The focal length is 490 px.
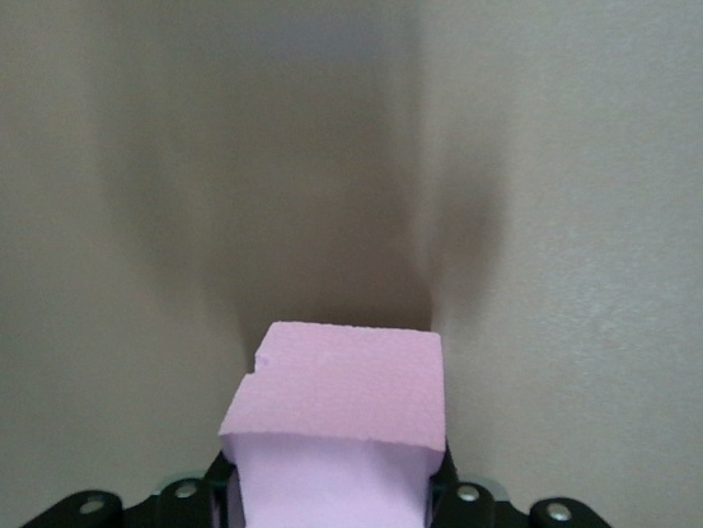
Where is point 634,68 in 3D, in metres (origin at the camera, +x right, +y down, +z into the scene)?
(0.084, -0.058, 0.144)

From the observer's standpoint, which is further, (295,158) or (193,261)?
(193,261)

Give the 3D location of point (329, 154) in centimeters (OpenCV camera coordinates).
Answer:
(-0.7, -3.8, 17.2)

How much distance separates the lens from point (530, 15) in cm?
14.7

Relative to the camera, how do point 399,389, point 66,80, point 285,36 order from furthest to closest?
point 66,80 > point 285,36 > point 399,389

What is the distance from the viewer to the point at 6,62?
19.0cm

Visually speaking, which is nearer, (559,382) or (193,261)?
(559,382)

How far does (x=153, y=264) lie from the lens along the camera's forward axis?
20.1cm

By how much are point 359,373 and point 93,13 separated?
15.5cm

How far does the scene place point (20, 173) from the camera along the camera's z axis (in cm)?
20.3

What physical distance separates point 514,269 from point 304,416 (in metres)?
0.09

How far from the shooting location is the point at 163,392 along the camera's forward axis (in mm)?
218

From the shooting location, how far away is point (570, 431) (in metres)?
0.18

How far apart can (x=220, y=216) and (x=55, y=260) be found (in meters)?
0.08

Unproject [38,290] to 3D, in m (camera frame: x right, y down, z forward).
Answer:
(-0.135, 0.012, 0.217)

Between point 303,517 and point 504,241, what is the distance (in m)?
0.11

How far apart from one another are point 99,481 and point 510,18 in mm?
266

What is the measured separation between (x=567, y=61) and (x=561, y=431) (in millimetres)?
130

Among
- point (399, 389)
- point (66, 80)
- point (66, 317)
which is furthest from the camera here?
point (66, 317)

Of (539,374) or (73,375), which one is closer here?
(539,374)

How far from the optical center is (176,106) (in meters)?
0.18

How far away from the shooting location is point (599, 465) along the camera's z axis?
18.0cm

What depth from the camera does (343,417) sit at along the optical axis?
130 millimetres
